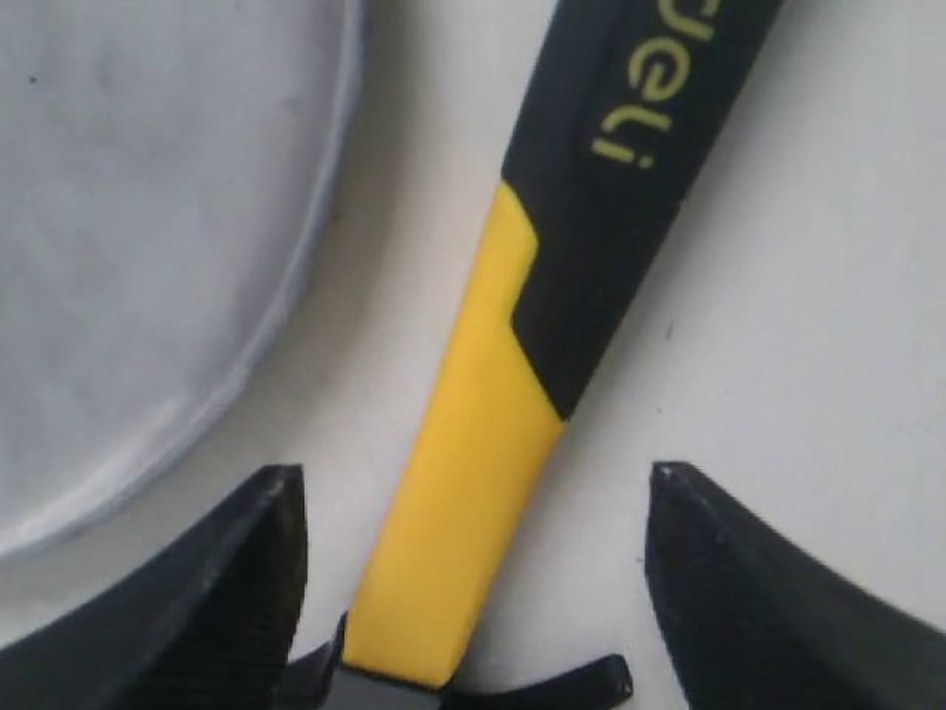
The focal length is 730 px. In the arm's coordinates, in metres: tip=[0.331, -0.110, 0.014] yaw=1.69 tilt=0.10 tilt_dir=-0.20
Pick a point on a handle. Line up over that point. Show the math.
Handle: pixel (475, 429)
Going straight down, the gripper lands at: (482, 448)
Gap right in the image ~ -0.002 m
Gap up in the image ~ 0.004 m
Image right, in the arm's axes = (cos(yaw), sin(yaw)) = (cos(1.69), sin(1.69)) = (-0.119, 0.993)
Image up, in the arm's axes = (-sin(yaw), cos(yaw)) = (-0.993, -0.119)
Move = gap right * image right + gap up * image up = -0.002 * (-0.119, 0.993) + 0.004 * (-0.993, -0.119) = (-0.004, -0.002) m
Goal = tip + move = (0.331, -0.110) + (-0.004, -0.002) = (0.327, -0.112) m
Length of the move = sqrt((-0.004)**2 + (-0.002)**2) = 0.004 m
Lined up before moving (within 0.02 m)? 0.004 < 0.02, so yes
